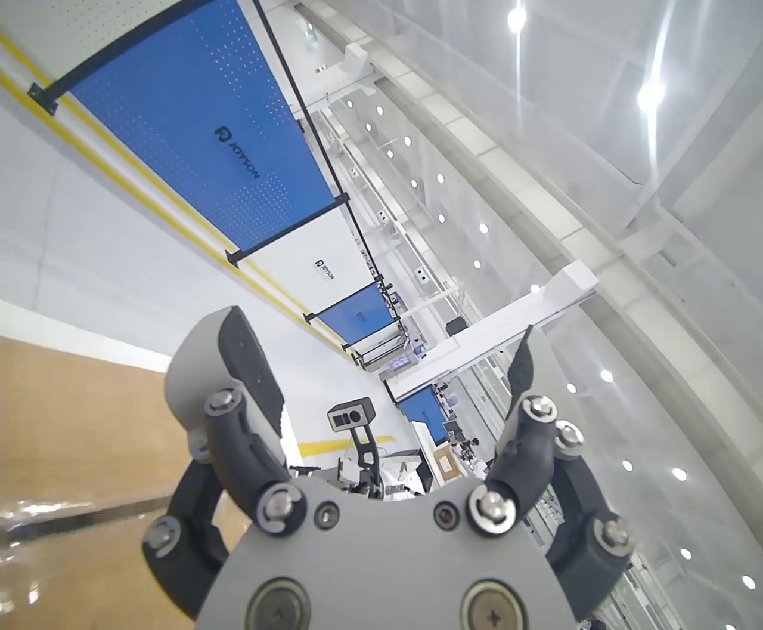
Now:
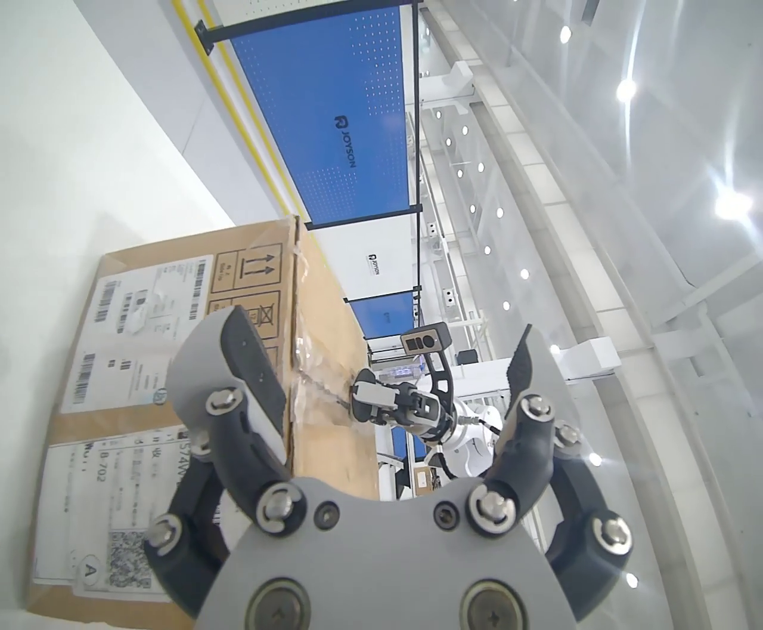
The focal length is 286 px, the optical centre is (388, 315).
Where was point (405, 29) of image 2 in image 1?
[249, 15]
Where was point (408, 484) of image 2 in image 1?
[432, 475]
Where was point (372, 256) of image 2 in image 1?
[319, 263]
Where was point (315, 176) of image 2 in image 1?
[224, 201]
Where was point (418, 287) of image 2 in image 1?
[379, 277]
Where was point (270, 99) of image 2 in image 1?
[140, 136]
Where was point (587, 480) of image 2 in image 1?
on the gripper
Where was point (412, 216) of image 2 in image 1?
[342, 208]
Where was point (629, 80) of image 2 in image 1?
[518, 9]
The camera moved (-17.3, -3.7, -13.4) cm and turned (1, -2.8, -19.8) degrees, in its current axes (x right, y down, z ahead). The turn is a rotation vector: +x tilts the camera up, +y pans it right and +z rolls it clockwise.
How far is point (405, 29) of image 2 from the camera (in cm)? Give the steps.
In image 1: (249, 15)
Lens distortion: too large to triangulate
Depth by eye: about 147.8 cm
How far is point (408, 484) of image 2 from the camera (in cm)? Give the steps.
In image 1: (432, 475)
Lens distortion: small
With the camera's turn undone = (432, 475) rotated by (-1, 2.8, 19.8) degrees = (388, 490)
Parallax in x = 388 - 408 = -20 px
Pixels from centre = 388 - 388 = 0 px
Depth = (focal length * move right - pixels from centre * move ahead) / parallax = (286 * (-17.3) - 0 * (-13.4)) / (-20) = (-4947.8 - 0) / (-20) = -4947.8 / (-20) = 247.4 cm
